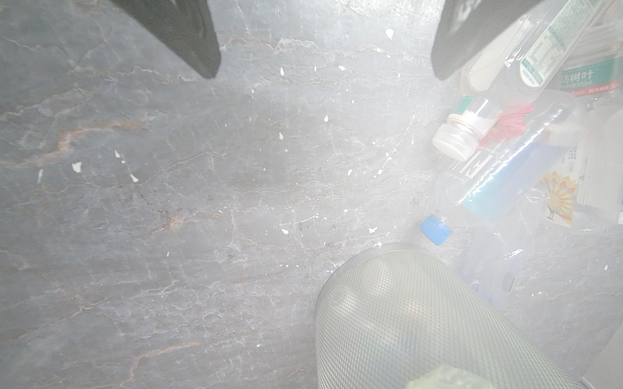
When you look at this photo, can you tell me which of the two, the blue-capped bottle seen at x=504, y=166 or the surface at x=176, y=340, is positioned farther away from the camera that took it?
the surface at x=176, y=340
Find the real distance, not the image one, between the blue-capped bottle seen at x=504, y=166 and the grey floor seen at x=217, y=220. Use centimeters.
30.3 cm
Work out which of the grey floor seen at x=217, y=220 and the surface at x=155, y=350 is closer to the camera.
the grey floor seen at x=217, y=220
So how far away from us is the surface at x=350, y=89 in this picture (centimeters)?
22.4 cm
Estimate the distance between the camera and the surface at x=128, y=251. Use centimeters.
24.2 cm
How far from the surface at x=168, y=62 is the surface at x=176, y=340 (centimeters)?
31.3 cm
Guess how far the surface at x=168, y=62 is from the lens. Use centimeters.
19.3 cm
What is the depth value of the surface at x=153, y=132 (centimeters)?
20.9 cm
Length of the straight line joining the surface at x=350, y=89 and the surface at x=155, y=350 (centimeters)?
39.4 cm
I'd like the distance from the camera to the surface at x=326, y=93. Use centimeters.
22.2 cm
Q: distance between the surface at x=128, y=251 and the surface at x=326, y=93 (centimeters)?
27.0 cm
